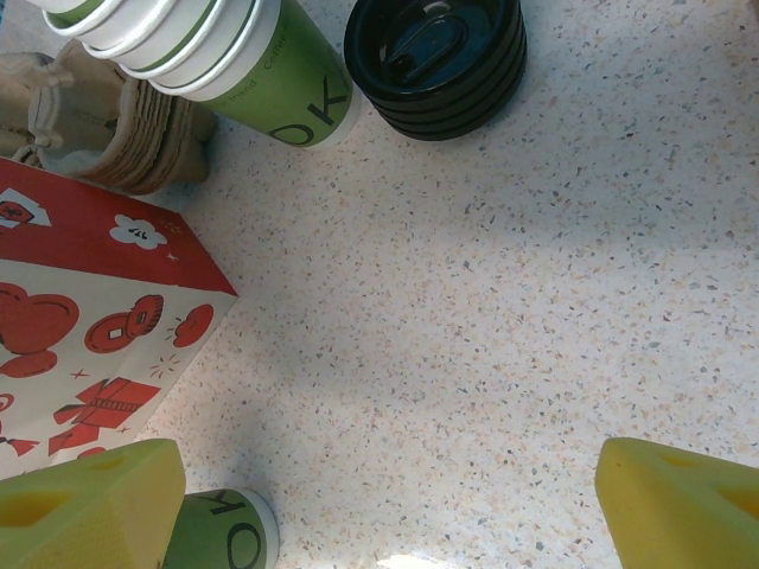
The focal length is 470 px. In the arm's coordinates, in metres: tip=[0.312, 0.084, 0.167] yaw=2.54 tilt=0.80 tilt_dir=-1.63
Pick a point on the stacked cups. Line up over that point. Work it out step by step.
Stacked cups: at (237, 59)
Where the gripper would land: (537, 415)
Gap right in the image ≈ -0.105 m
Gap up in the image ≈ 0.168 m
Image right, in the arm's axes = (cos(yaw), sin(yaw)) = (cos(2.54), sin(2.54)) = (-0.824, 0.566)
Image up, in the arm's axes = (-sin(yaw), cos(yaw)) = (-0.566, -0.824)
Move = gap right * image right + gap up * image up = -0.105 * (-0.824, 0.566) + 0.168 * (-0.566, -0.824) = (-0.009, -0.198) m
Target = tip + move = (0.312, 0.084) + (-0.009, -0.198) = (0.303, -0.114) m
Length of the move = sqrt((-0.009)^2 + (-0.198)^2) = 0.198 m
Lined up already (within 0.02 m)? 0.198 >= 0.02, so no
